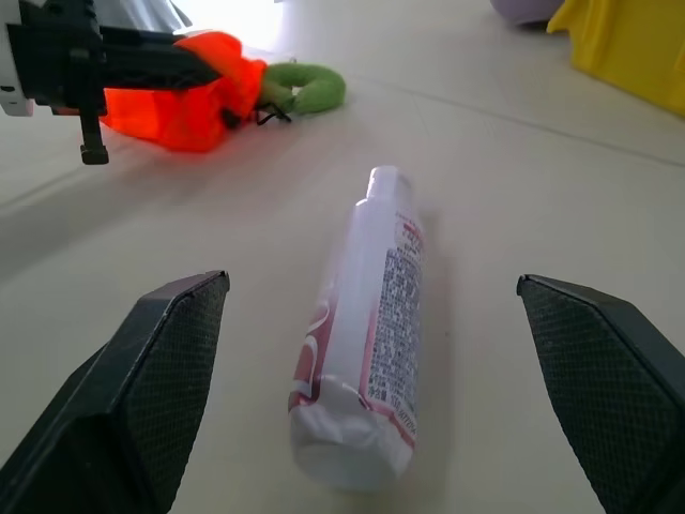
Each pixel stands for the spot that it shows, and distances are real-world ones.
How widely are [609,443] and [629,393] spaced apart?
1.0 centimetres

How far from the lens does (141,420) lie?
6.0 centimetres

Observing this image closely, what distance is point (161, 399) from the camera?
0.065 metres

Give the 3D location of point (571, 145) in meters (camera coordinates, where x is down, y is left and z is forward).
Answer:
(-0.070, -0.147, 0.263)

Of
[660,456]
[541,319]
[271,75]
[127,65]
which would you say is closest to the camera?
[660,456]

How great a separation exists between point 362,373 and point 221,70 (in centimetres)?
23.7

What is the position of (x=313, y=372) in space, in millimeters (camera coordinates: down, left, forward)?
(35, 7, 129)

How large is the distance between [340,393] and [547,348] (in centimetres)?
5.8

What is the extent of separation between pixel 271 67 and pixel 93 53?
0.139 metres

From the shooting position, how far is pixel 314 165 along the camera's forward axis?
0.279 meters

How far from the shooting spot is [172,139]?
305 mm

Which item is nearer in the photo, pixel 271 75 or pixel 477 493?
pixel 477 493

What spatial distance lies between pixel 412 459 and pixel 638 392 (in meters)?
0.085

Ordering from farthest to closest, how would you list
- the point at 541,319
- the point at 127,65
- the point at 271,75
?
the point at 271,75 > the point at 127,65 > the point at 541,319

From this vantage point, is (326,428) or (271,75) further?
(271,75)

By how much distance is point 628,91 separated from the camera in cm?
29.8

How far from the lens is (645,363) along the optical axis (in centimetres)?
6.2

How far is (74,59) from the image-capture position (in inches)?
8.98

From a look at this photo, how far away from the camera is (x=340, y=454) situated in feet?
0.383

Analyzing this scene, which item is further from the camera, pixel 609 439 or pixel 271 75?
pixel 271 75

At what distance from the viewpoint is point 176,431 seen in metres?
0.070

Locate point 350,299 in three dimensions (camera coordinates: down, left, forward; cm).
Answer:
(1.5, -0.5, 14.8)

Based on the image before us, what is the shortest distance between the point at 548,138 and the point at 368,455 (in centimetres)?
24.1
